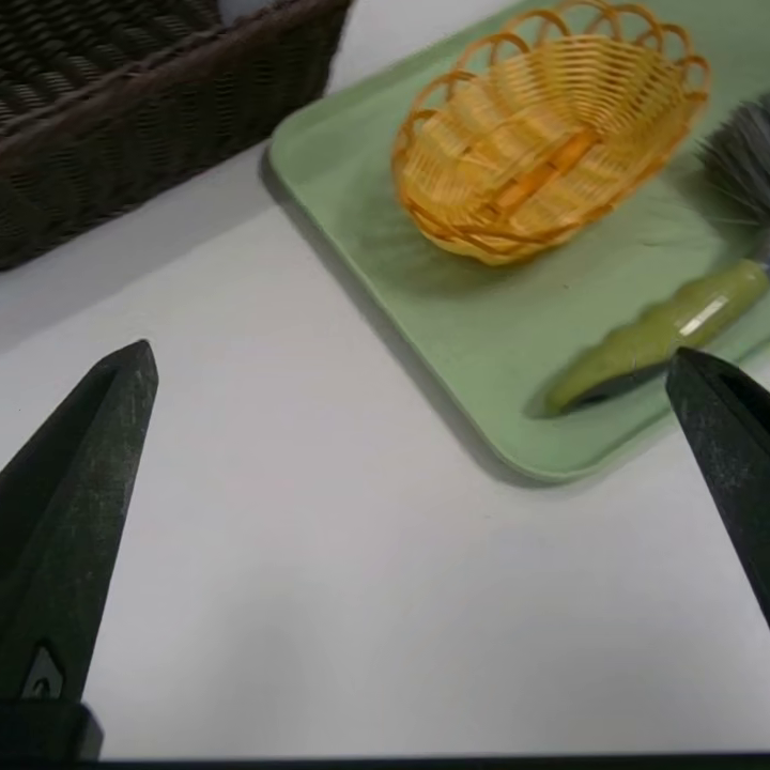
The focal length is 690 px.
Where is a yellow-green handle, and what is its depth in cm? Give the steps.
Pixel: (683, 322)
Opposite edges: (549, 408), (764, 270)
Size in pixels = sqrt((764 - 549)**2 + (408 - 270)**2) = 255 px
Real size ~ 11.6 cm
Depth = focal length * real size / size in pixels = 690 * 11.6 / 255 = 31.4 cm
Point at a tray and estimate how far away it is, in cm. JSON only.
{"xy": [497, 324], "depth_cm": 34.4}
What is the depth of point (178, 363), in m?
0.352
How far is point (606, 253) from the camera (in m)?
0.358
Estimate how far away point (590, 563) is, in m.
0.291
